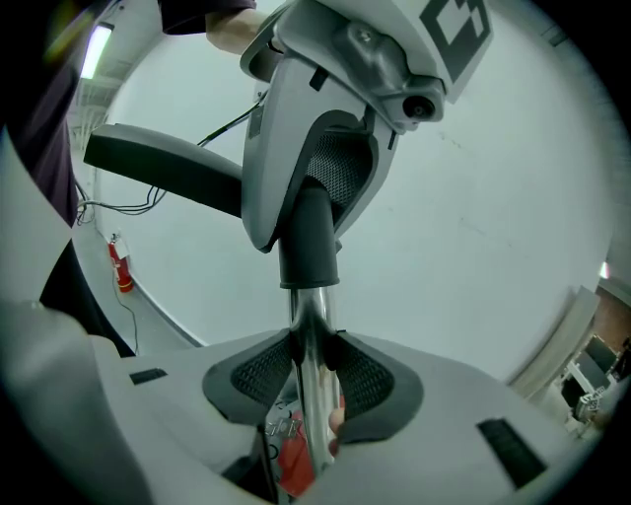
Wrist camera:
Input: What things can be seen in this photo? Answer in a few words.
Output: Gripper, metal pole, cables, fire extinguisher, white wall, ceiling light
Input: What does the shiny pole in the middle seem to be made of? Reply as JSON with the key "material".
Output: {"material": "metal"}
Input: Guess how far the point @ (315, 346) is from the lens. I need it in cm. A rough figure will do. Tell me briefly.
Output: About 8 centimetres from the camera.
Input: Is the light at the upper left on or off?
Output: The light at the upper left is on.
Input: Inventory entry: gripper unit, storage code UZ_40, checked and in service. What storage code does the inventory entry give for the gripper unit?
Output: The storage code given for the gripper unit is UZ_40.
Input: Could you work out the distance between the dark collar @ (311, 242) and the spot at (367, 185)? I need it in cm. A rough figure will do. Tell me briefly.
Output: About 7 centimetres, straight-line.
